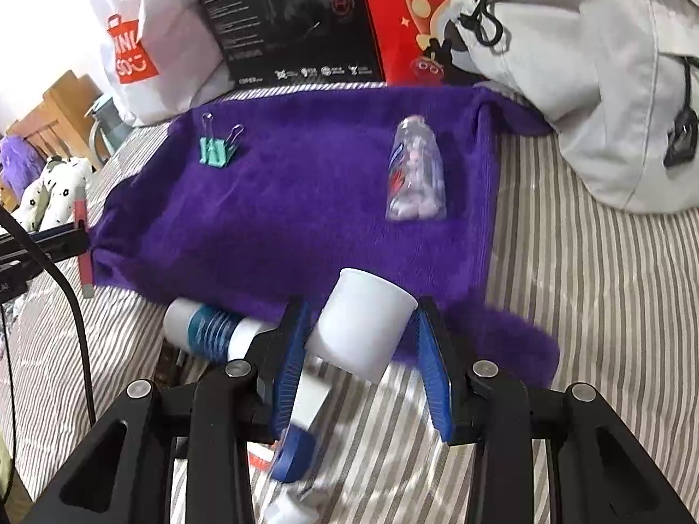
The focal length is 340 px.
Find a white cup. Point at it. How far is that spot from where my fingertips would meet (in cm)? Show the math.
Where the fingertips would meet: at (364, 311), depth: about 12.9 cm
White cup: at (365, 314), depth: about 10.5 cm
Forward = object depth - fingertip depth = 10.5 - 12.9 = -2.4 cm
Right of the fingertips: about 0.0 cm
Down from the fingertips: about -0.6 cm
Distance = sqrt(forward^2 + right^2 + down^2) = sqrt((-2.4)^2 + 0.0^2 + (-0.6)^2) = 2.5 cm
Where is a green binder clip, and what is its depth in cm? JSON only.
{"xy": [217, 152], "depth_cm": 31.0}
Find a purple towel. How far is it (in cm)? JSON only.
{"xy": [247, 235], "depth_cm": 25.1}
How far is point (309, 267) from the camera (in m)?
0.221
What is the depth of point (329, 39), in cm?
32.3
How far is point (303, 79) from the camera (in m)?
0.378
